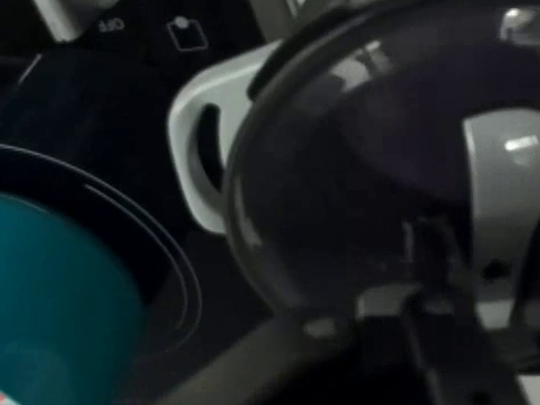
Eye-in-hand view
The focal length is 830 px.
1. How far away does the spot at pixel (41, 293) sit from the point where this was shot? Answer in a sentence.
The distance from the camera to the spot at pixel (41, 293) is 30.7 centimeters.
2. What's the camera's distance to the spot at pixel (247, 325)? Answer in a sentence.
Relative to the camera, the spot at pixel (247, 325) sits at a depth of 36.5 centimeters.
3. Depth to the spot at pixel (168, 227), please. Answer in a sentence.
Relative to the camera, the spot at pixel (168, 227) sits at a depth of 33.0 centimeters.
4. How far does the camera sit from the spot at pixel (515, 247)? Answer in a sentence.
The distance from the camera to the spot at pixel (515, 247) comes out to 15.4 centimeters.
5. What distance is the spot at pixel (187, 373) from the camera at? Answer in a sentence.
The depth at the spot at pixel (187, 373) is 40.8 centimeters.
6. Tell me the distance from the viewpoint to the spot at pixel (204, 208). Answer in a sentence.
Seen from the camera, the spot at pixel (204, 208) lies at a depth of 19.9 centimeters.
